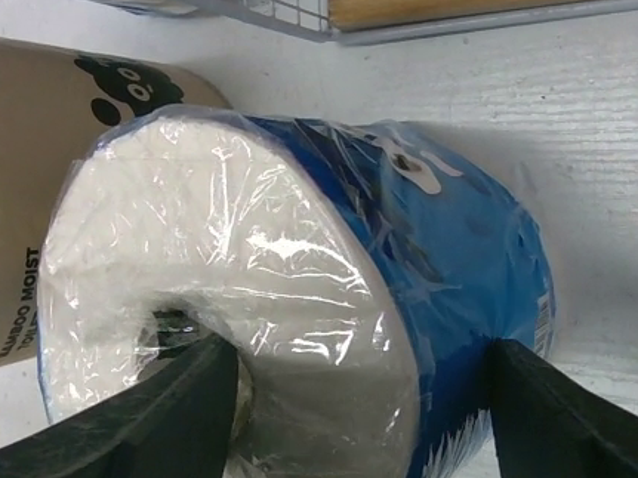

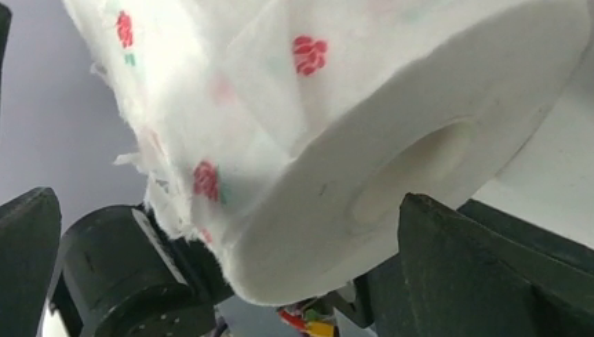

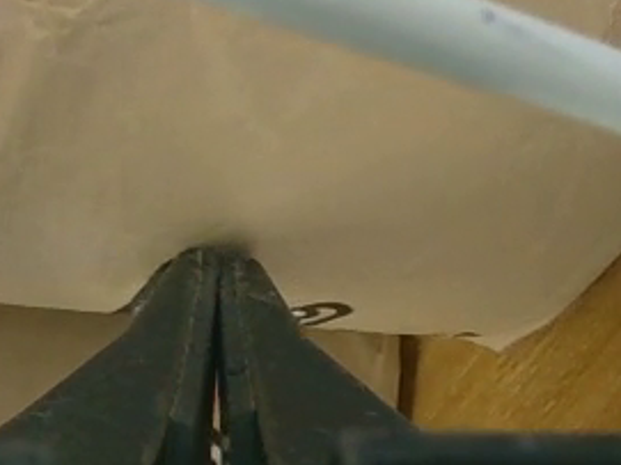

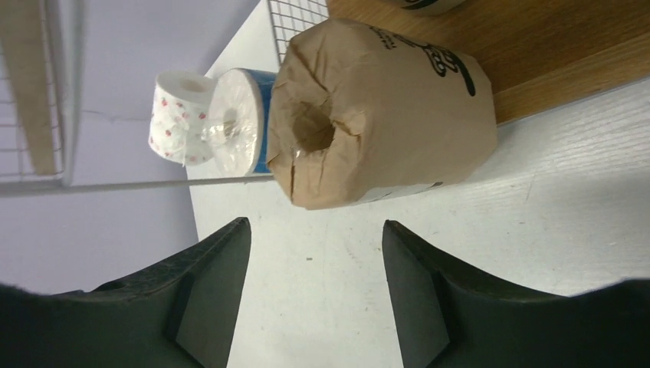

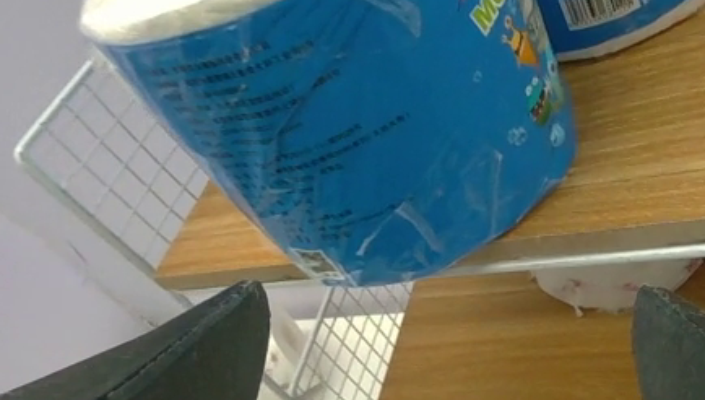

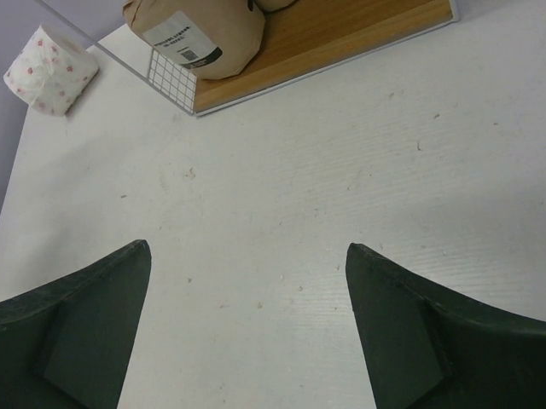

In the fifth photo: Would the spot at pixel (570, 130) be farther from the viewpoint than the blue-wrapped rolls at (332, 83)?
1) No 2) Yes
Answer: 2)
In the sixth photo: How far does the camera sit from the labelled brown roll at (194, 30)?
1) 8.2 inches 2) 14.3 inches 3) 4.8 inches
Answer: 2)
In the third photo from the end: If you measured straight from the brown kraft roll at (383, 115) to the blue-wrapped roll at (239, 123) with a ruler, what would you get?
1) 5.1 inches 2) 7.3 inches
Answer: 2)
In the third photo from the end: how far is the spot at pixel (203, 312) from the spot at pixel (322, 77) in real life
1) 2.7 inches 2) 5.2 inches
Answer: 2)
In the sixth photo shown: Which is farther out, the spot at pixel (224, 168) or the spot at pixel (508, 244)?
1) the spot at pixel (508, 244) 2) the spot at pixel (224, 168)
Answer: 2)
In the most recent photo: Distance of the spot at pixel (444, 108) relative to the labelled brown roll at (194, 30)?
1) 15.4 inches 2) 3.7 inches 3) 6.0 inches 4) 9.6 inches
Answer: 4)
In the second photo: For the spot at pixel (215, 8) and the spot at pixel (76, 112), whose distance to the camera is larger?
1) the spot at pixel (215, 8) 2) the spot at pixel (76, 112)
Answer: 2)
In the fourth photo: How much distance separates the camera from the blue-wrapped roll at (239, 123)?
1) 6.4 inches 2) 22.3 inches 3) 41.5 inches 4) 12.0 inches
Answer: 4)
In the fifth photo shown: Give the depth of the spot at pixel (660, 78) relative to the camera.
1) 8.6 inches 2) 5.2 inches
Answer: 1)
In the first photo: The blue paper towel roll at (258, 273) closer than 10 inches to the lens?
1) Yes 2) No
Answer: 1)
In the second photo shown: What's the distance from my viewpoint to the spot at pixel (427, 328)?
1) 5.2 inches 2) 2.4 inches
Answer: 1)
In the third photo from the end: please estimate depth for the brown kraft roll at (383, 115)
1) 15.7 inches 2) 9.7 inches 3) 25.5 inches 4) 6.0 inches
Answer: 4)
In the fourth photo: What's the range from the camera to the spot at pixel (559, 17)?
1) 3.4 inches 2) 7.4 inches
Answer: 2)
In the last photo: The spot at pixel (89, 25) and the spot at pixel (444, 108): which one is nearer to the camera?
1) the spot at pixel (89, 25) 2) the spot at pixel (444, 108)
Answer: 2)
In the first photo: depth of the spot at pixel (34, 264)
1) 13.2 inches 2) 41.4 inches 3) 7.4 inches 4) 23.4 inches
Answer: 3)
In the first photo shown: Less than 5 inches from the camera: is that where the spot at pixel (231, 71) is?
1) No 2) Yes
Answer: 1)
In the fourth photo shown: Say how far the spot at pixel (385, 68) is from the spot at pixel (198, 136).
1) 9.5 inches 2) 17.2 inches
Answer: 2)
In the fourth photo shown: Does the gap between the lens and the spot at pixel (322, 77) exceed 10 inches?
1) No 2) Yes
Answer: 1)
